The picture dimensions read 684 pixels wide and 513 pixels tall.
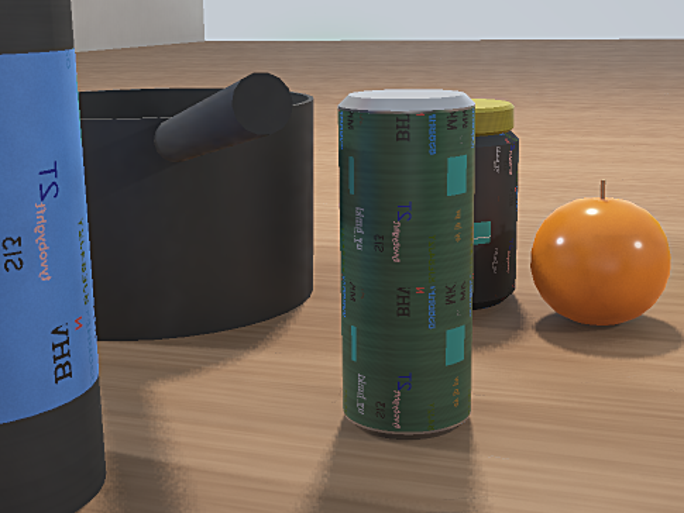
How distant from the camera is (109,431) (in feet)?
1.41

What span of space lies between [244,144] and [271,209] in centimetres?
4.1

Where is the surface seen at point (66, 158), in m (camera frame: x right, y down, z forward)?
(-0.090, -0.032, 0.342)

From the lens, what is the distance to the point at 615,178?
1.02m

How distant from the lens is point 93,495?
1.216ft

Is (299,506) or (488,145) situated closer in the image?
(299,506)

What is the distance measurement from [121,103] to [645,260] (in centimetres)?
36.3

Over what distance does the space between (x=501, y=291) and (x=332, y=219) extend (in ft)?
0.92

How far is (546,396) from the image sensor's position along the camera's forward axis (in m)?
0.46

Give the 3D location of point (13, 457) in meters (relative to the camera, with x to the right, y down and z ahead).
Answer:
(-0.106, 0.065, 0.339)

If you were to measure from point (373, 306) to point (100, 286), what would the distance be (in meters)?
0.19

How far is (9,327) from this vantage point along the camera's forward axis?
12.99 inches

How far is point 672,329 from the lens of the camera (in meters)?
0.55

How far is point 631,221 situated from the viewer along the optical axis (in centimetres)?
53.1

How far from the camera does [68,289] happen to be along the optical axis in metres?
0.35
